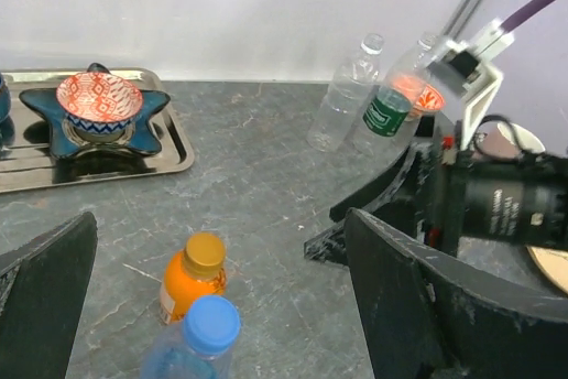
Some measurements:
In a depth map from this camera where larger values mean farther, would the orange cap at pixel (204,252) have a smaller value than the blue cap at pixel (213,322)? No.
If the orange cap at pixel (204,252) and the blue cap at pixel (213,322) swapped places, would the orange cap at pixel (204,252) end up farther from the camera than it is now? No.
